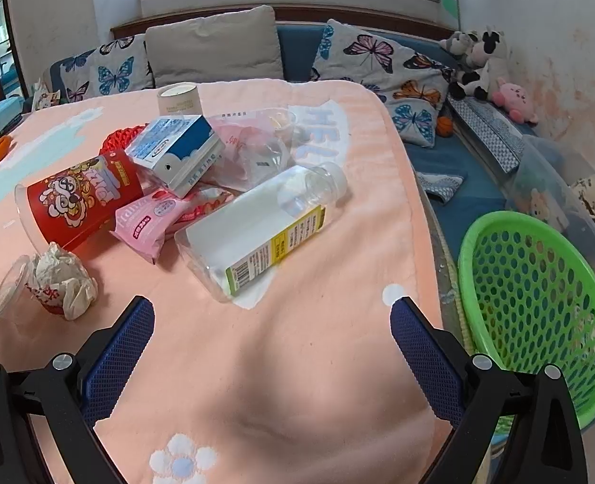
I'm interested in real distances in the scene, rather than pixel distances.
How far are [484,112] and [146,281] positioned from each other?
1214 mm

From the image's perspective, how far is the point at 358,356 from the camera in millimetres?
188

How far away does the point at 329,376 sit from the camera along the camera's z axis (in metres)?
0.179

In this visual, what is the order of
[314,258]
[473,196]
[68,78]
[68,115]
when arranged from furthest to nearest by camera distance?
[68,78], [473,196], [68,115], [314,258]

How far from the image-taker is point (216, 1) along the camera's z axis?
136.5 centimetres

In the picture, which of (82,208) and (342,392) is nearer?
(342,392)

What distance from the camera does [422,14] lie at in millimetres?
1374

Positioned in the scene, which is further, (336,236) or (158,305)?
(336,236)

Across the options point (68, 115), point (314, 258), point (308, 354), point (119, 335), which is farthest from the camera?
point (68, 115)

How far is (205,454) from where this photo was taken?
0.138 m

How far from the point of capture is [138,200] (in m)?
0.235

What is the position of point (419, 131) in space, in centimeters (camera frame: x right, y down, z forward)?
(46.0, -39.7, 97.1)

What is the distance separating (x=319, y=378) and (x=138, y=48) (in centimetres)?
142.9

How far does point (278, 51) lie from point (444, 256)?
3.666ft

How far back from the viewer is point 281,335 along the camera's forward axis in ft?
0.647

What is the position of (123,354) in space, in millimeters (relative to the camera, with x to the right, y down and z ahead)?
(-55, 38, 79)

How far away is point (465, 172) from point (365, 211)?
32.08 inches

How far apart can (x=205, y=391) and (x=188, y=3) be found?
2.132m

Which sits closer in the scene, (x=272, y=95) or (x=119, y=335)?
(x=119, y=335)

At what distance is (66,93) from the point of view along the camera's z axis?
1029 mm

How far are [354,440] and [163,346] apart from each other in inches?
5.62

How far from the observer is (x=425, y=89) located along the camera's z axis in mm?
1009

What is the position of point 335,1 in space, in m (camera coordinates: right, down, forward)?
(0.279, -1.493, 1.376)
